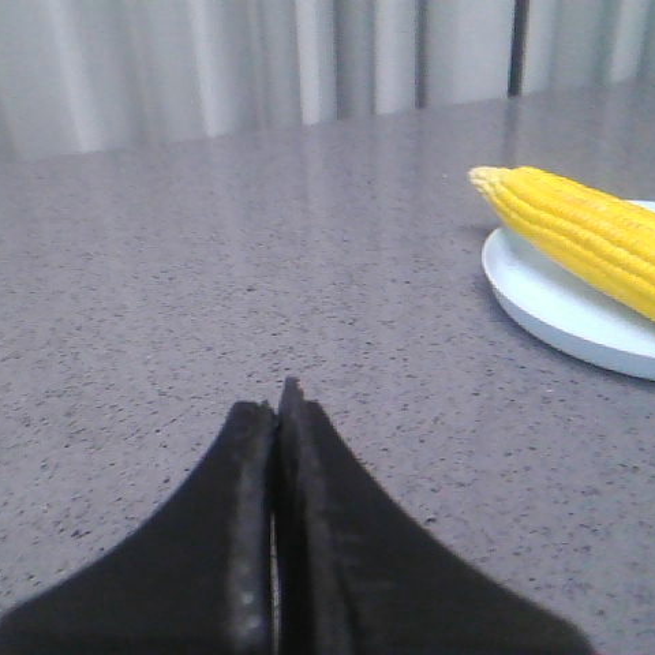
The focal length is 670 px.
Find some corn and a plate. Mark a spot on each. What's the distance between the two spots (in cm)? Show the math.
Corn: at (650, 262), depth ≈ 33.0 cm
Plate: at (565, 313), depth ≈ 36.5 cm
Offset across the image ≈ 3.7 cm
Depth offset = 36.5 − 33.0 = 3.5 cm
Straight-line distance = √(offset across the image² + depth offset²) = √(3.7² + 3.5²) = 5.1 cm
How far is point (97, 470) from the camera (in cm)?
29.0
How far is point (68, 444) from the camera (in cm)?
30.6
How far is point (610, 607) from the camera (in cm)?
22.0
